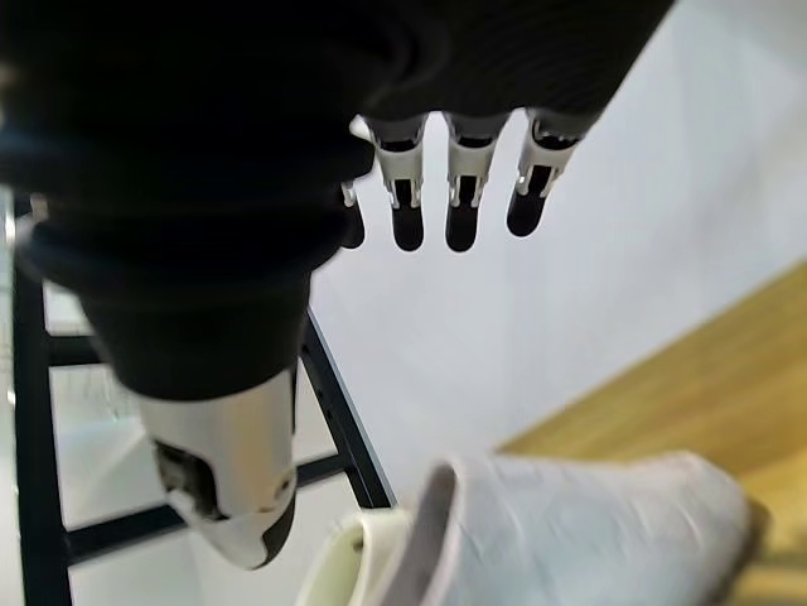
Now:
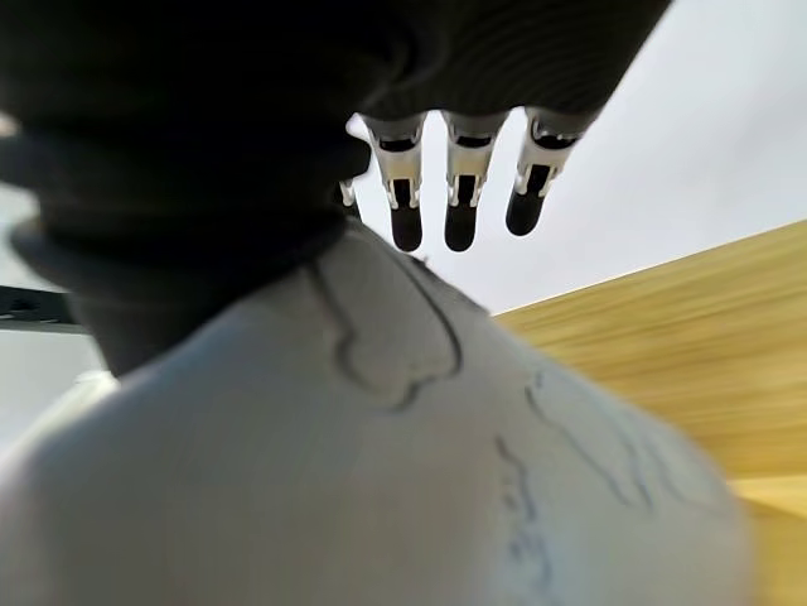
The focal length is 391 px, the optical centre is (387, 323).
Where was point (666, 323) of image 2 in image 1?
[683, 383]
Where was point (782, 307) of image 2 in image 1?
[747, 355]
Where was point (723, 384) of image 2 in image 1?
[735, 413]
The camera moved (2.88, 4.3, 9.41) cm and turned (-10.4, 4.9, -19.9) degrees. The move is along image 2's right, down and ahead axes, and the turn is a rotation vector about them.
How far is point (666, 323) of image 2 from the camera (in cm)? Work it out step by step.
In image 1: (683, 383)
Lens distortion: small
Without the rotation = (683, 383) rotated by (10.4, -4.9, 19.9) degrees = (603, 395)
Parallax in y = 395 - 323 = 72 px
Pixels from centre = 395 - 323 = 72 px
Depth = (focal length * move down - pixels from centre * move ahead) / parallax = (391 * 4.3 - 72 * 9.41) / 72 = (1681.3 - 677.52) / 72 = 1003.78 / 72 = 13.9 cm
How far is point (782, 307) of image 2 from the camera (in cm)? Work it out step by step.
In image 1: (747, 355)
Lens distortion: small
Without the rotation = (747, 355) rotated by (10.4, -4.9, 19.9) degrees = (665, 390)
Parallax in x = 665 - 782 = -117 px
Pixels from centre = 665 - 387 = 278 px
Depth = (focal length * move right - pixels from centre * move ahead) / parallax = (391 * 2.88 - 278 * 9.41) / (-117) = (1126.08 - 2615.98) / (-117) = -1489.9 / (-117) = 12.7 cm
